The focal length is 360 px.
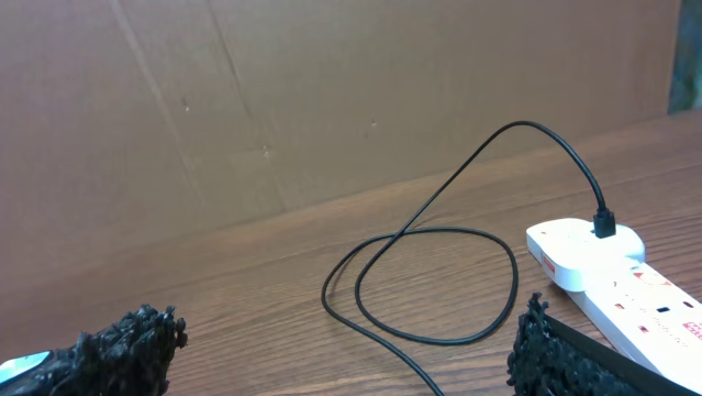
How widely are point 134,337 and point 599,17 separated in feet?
2.237

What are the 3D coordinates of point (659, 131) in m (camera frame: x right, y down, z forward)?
(0.465, -0.100, 0.536)

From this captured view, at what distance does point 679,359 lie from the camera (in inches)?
8.66

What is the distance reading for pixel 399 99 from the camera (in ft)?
1.897

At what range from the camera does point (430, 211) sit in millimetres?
512

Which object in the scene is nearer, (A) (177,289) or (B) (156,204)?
(A) (177,289)

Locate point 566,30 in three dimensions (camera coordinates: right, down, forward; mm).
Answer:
(324, -252, 534)

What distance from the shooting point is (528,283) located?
0.340 metres

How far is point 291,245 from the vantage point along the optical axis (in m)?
0.534

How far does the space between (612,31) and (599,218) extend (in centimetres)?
38.5

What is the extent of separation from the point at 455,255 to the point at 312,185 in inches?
12.25

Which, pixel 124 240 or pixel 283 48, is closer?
pixel 283 48

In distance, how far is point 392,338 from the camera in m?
0.327

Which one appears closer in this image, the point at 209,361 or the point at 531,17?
the point at 209,361

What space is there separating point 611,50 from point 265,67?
53.6cm

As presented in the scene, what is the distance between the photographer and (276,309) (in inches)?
16.15

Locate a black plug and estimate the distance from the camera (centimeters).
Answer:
(603, 224), 31.5 centimeters

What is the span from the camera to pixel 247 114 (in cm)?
59.1
